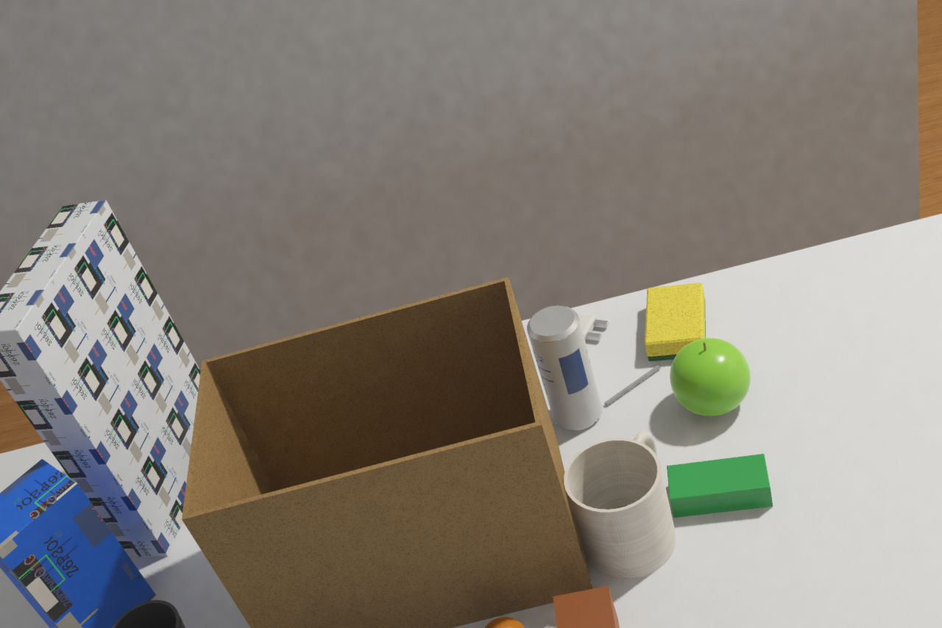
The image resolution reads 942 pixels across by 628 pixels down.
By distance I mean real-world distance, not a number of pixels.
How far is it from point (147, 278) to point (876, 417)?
2.480 feet

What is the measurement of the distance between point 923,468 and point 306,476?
60.0 centimetres

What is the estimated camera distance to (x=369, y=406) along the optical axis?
1122 mm

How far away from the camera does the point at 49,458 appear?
137.5 cm

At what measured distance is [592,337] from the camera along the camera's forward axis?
1.28 m

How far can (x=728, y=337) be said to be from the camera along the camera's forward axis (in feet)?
4.05

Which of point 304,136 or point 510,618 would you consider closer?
point 510,618

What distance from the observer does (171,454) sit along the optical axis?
1.22 metres

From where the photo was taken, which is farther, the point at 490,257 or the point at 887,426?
the point at 490,257

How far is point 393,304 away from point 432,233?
14.0 cm

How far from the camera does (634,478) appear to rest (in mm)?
1059

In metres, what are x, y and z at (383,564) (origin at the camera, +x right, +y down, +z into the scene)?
(-0.075, 0.215, 0.972)

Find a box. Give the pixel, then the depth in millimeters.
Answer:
(719,485), 1047 millimeters

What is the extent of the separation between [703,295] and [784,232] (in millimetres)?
472

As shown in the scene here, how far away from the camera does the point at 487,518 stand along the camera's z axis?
95.0 centimetres

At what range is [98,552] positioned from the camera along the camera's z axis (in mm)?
1091

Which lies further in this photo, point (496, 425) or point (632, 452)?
point (496, 425)

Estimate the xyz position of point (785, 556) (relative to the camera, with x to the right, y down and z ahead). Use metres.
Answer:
(0.278, 0.215, 1.003)
